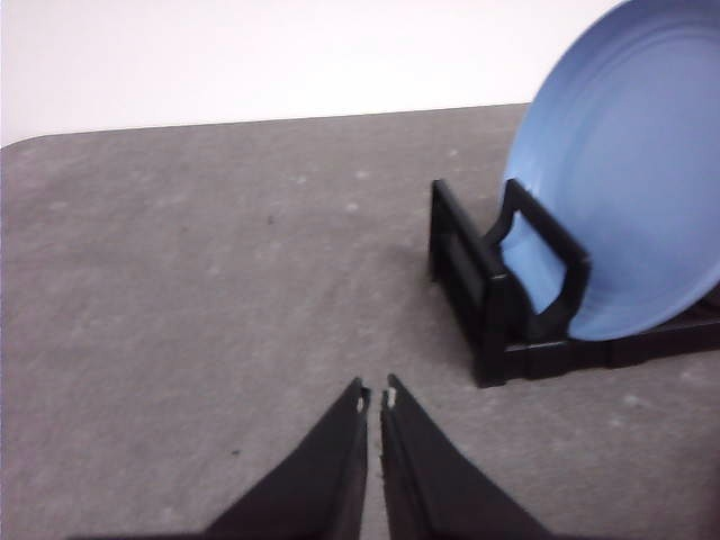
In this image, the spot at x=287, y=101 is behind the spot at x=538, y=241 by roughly 33.8 centimetres.
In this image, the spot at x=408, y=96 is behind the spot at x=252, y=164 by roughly 12.7 centimetres.
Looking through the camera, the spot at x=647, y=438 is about 26.6 centimetres away.
